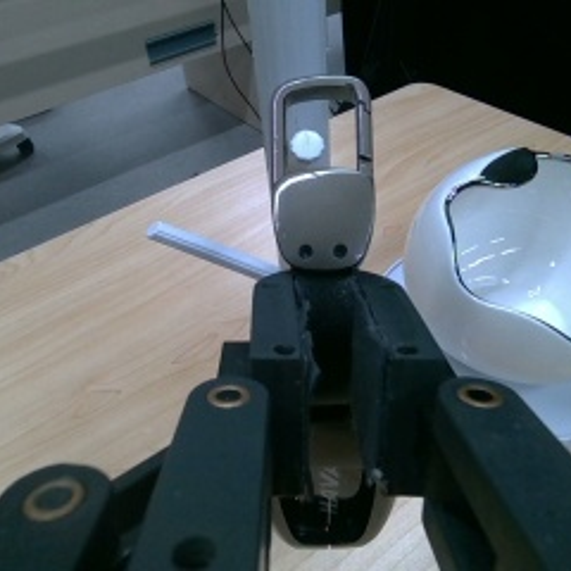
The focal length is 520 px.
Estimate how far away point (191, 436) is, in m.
0.064
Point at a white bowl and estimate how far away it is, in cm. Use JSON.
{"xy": [536, 255], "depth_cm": 32.8}
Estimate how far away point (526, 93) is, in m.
0.980
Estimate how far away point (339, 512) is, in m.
0.106
